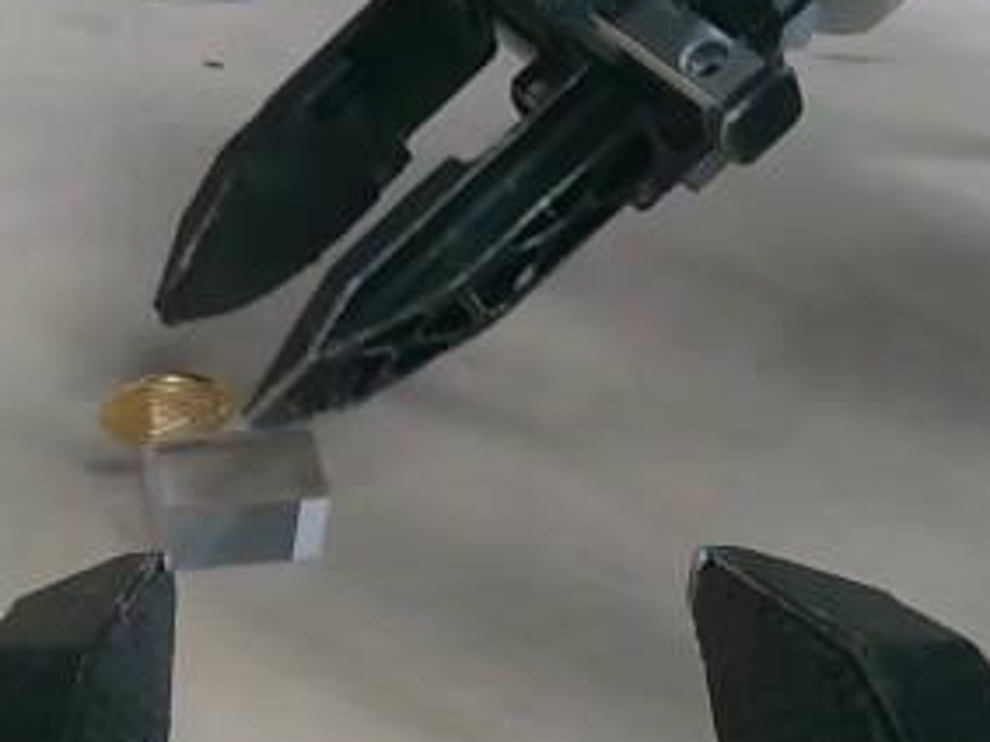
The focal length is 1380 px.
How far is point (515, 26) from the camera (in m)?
0.20
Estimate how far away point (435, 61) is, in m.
0.23
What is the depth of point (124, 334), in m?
0.27
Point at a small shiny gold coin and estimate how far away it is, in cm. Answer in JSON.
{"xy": [162, 407], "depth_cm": 24.9}
